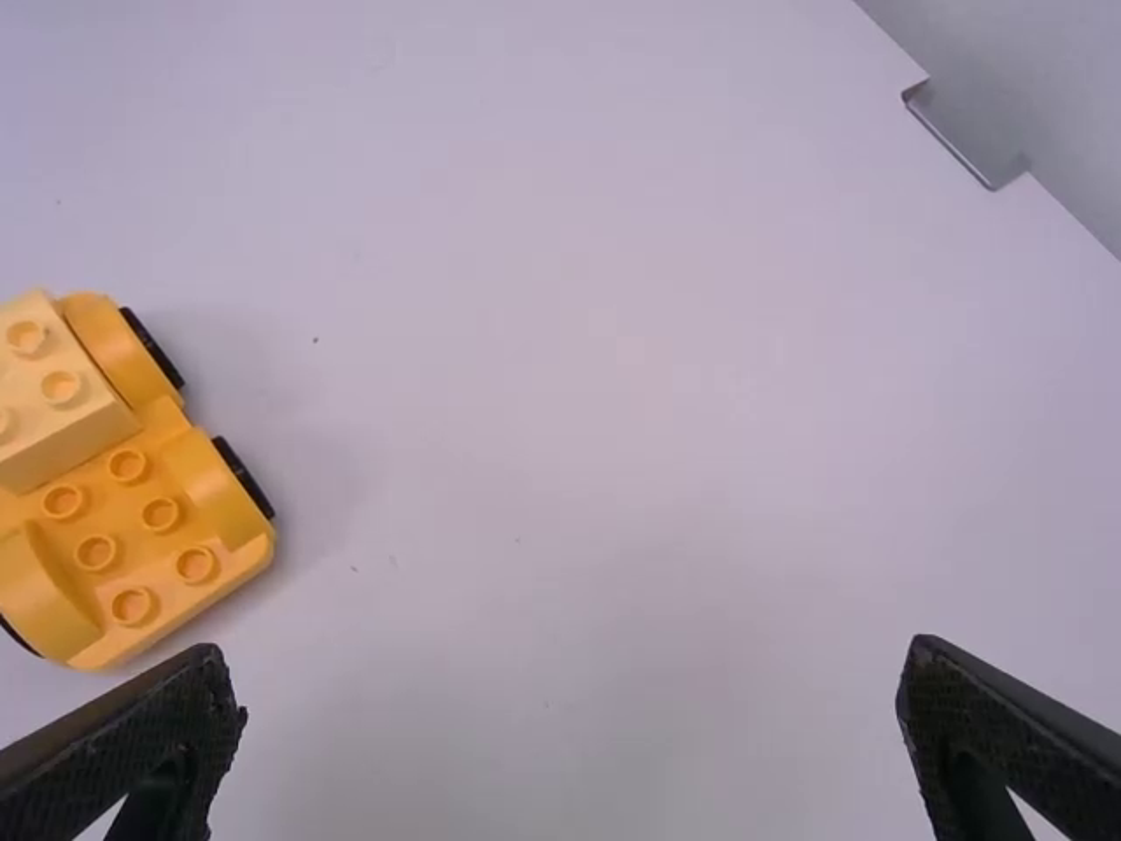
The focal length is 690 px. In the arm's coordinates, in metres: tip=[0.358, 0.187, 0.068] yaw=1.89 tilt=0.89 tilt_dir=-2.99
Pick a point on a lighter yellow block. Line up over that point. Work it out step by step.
Lighter yellow block: at (51, 400)
Spot straight below the gripper: (490, 708)
Gap right in the picture ≈ -0.108 m
Gap up in the picture ≈ 0.063 m
Picture right, in the arm's axes = (cos(yaw), sin(yaw)) = (cos(1.89), sin(1.89)) = (-0.314, 0.949)
Picture up, in the arm's axes = (-sin(yaw), cos(yaw)) = (-0.949, -0.314)
Move = gap right × picture right + gap up × picture up = -0.108 × (-0.314, 0.949) + 0.063 × (-0.949, -0.314) = (-0.026, -0.122) m
New position = tip + move = (0.358, 0.187) + (-0.026, -0.122) = (0.332, 0.065) m
Distance to move = √((-0.026)² + (-0.122)²) = 0.125 m
Lined up before moving (within 0.02 m)? 0.125 ≥ 0.02, so no
